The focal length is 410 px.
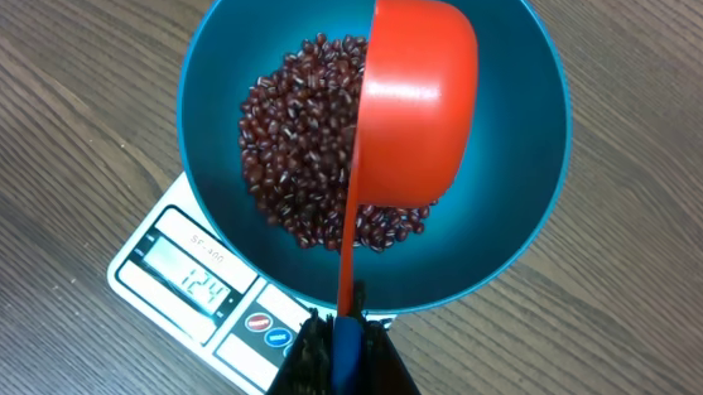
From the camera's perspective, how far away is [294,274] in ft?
0.591

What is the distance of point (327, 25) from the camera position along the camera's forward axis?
0.222m

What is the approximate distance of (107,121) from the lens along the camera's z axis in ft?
0.850

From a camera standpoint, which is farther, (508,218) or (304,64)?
(304,64)

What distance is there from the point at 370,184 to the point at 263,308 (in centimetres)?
14.2

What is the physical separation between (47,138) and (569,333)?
1.191 ft

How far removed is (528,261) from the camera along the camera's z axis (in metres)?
0.277

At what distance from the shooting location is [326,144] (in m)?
0.213

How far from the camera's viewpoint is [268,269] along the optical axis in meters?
0.166

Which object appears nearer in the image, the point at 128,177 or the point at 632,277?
the point at 128,177

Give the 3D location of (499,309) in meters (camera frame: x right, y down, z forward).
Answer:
(0.099, 0.075, 0.272)

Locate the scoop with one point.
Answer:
(415,105)

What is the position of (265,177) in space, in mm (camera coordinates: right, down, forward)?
(-44, -10, 209)

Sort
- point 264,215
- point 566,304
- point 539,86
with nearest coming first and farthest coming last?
1. point 539,86
2. point 264,215
3. point 566,304

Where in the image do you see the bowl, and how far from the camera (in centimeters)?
[524, 116], 19.7 centimeters

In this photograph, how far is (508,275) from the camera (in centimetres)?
27.5

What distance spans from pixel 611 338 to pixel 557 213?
93 mm

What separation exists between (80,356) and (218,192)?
15.8cm

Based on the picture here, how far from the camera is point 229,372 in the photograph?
240 mm
